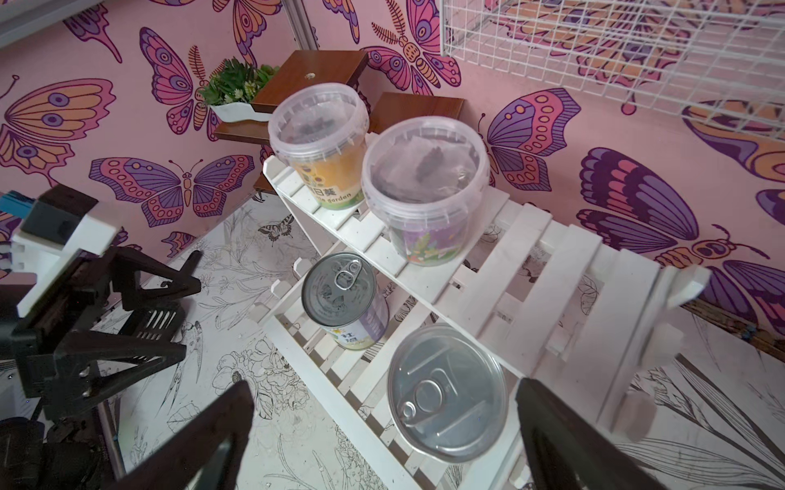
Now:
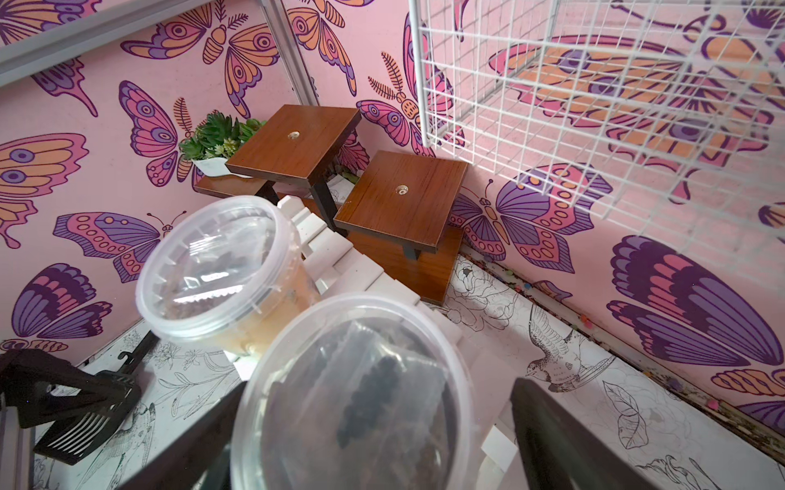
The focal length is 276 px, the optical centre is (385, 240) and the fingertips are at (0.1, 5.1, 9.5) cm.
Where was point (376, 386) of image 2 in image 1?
[431, 159]
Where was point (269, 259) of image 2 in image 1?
[355, 115]
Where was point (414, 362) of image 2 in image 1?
[451, 147]
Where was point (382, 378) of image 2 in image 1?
[435, 155]
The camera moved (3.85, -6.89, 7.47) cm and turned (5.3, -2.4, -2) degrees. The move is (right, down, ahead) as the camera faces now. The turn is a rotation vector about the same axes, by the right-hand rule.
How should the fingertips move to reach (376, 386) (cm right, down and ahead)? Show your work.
Match in image 1: (431, 159)
Lens distortion: small, but non-square pixels can throw off triangulation
Depth by eye ≈ 8.2 cm
Right of the camera ≈ -0.3 cm
Down from the camera ≈ 4.1 cm
Offset = (right, down, depth) - fingertips = (-0.3, 4.1, 8.2) - (0.1, 5.1, 9.5) = (-0.4, -1.0, -1.3) cm
Between the fingers? maybe
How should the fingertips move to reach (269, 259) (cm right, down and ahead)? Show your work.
Match in image 1: (355, 115)
Lens distortion: small, but non-square pixels can throw off triangulation
Depth by eye ≈ 11.5 cm
Right of the camera = (x - centre x) · depth / focal length = (269 - 385) · 11.5 / 276 = -4.8 cm
Down from the camera = (y - centre y) · depth / focal length = (259 - 240) · 11.5 / 276 = 0.8 cm
Offset = (right, down, depth) - fingertips = (-4.8, 0.8, 11.5) - (0.1, 5.1, 9.5) = (-4.9, -4.3, 2.0) cm
Between the fingers? no
